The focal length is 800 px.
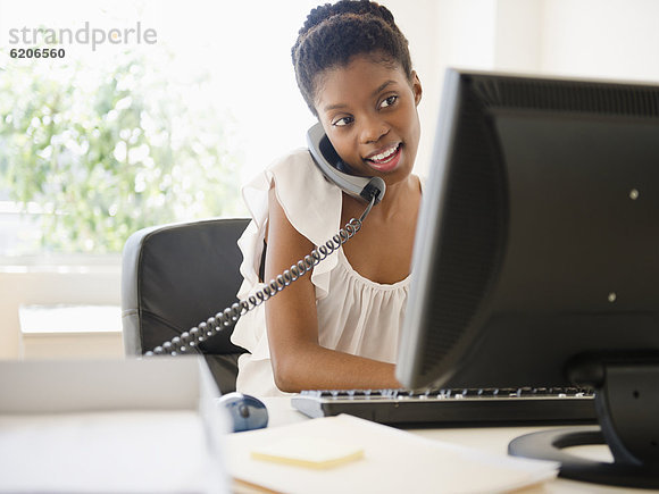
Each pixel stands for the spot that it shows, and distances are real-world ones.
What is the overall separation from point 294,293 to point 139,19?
1.89 metres

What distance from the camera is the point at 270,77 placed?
310cm

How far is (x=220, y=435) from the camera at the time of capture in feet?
1.33

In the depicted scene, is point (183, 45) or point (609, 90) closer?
point (609, 90)

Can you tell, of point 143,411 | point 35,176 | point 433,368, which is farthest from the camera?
point 35,176

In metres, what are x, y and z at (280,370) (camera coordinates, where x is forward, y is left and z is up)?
(1.34, 0.08, -0.21)

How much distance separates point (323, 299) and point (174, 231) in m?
0.35

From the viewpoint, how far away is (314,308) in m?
1.45

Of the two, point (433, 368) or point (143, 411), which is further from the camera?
point (433, 368)

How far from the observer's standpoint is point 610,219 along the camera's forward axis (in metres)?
0.76

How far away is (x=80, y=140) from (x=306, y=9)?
1005 mm

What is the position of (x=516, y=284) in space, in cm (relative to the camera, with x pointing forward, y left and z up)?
(75, -17, -3)

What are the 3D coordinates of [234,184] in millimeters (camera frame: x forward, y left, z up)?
(3081, 364, 240)

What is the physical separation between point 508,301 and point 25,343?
1.94 meters

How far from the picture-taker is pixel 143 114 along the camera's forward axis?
2958 millimetres

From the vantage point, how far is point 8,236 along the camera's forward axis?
2.98 metres

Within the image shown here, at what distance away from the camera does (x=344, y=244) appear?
1564 mm

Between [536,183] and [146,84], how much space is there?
2.44 metres

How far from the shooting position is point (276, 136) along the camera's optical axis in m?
3.13

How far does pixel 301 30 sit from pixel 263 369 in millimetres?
667

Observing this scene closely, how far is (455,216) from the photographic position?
720 millimetres

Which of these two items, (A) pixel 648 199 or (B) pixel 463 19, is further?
(B) pixel 463 19

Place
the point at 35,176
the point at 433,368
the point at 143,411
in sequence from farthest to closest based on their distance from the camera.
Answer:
1. the point at 35,176
2. the point at 433,368
3. the point at 143,411
